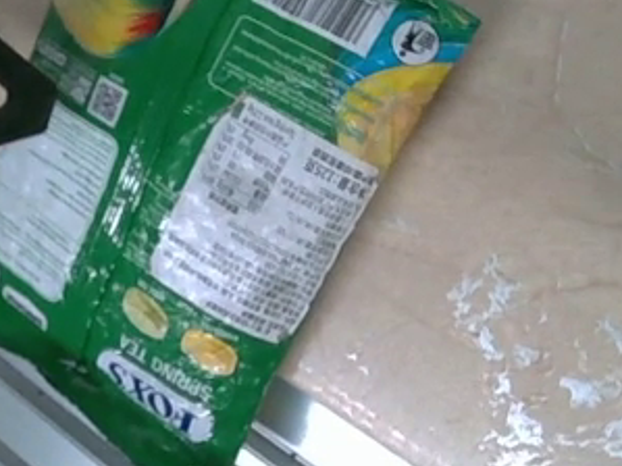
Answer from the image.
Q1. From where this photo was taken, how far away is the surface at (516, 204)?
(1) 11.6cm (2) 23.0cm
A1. (2) 23.0cm

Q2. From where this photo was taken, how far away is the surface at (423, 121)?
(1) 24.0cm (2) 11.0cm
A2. (1) 24.0cm

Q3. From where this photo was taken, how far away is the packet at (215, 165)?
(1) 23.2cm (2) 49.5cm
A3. (1) 23.2cm

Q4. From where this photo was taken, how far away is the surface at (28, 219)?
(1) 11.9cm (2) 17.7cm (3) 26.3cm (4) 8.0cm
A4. (3) 26.3cm

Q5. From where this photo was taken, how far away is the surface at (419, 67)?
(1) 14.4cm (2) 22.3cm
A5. (2) 22.3cm

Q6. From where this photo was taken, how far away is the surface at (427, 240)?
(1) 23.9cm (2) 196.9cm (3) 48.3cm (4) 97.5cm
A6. (1) 23.9cm

